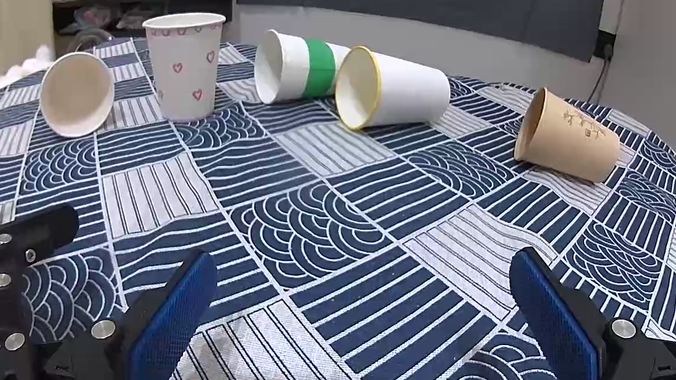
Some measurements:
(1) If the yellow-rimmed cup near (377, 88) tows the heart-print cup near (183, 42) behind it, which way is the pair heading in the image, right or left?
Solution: Right.
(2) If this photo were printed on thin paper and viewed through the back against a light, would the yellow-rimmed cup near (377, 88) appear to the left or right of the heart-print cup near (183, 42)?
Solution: Left.
